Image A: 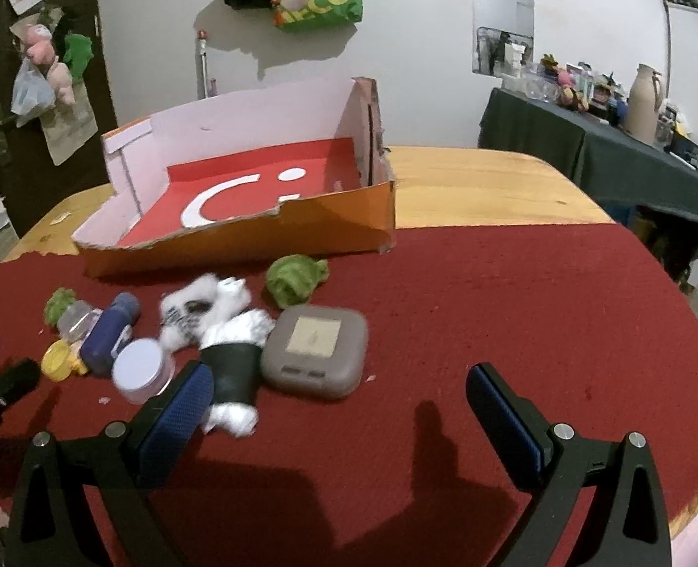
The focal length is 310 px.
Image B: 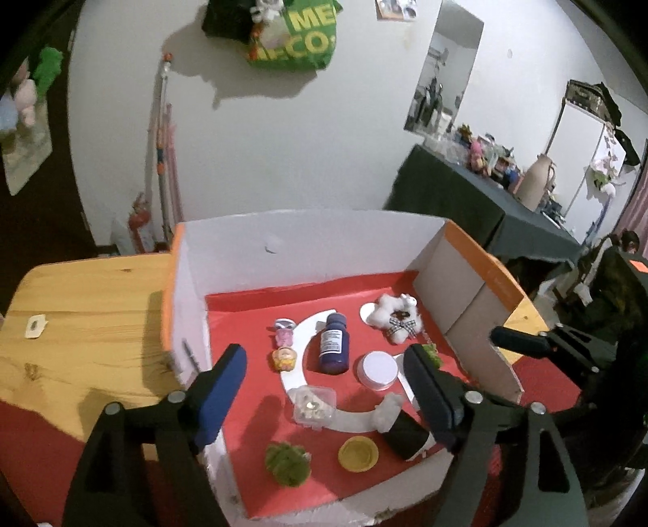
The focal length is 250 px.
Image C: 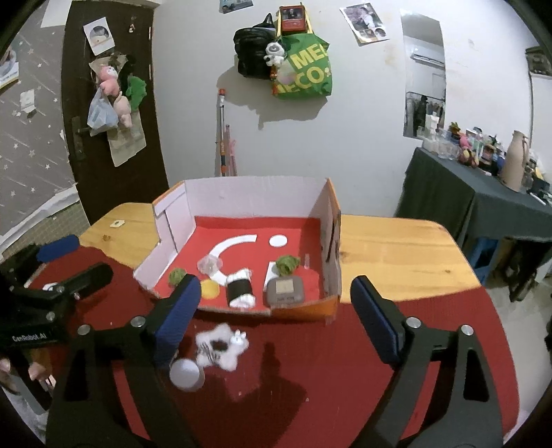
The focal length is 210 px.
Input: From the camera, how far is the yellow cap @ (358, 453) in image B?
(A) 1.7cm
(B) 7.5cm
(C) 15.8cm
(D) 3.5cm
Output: (C)
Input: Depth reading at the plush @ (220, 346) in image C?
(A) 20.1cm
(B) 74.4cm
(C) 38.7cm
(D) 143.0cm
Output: (A)
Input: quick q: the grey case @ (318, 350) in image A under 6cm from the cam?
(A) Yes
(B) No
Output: (B)
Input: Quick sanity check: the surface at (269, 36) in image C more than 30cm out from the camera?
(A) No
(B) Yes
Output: (B)
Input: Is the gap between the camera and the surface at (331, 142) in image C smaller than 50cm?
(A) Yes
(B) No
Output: (B)
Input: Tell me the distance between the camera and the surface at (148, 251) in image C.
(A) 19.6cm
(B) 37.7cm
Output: (B)
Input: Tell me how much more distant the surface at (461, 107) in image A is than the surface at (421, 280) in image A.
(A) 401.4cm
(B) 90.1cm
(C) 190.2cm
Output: (B)
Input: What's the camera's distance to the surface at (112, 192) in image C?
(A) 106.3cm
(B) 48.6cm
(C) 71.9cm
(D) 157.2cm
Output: (A)
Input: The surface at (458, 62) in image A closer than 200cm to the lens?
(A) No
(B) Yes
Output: (B)
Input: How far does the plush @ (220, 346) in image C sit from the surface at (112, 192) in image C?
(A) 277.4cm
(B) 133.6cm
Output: (B)
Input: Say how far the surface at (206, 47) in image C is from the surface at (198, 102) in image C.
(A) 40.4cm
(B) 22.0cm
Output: (A)
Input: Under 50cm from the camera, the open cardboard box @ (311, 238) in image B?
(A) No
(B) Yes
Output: (B)
